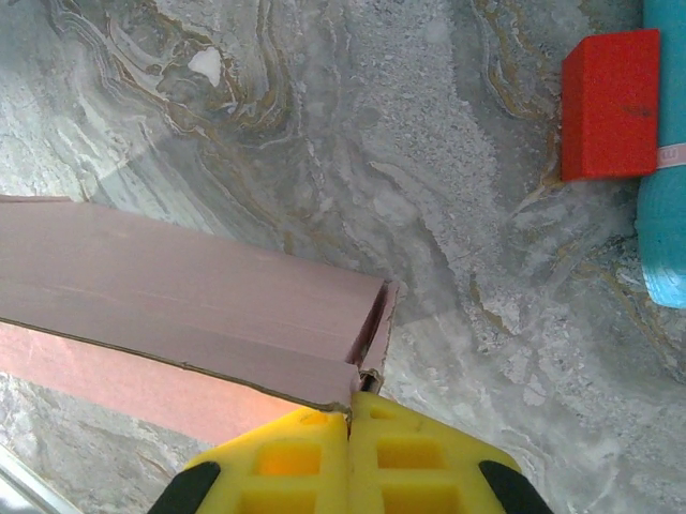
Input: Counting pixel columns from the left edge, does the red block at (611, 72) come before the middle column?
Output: No.
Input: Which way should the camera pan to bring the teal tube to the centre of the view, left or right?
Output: Right.
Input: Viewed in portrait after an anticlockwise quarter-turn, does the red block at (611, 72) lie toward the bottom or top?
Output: Top.
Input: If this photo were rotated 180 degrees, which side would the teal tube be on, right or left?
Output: Left.
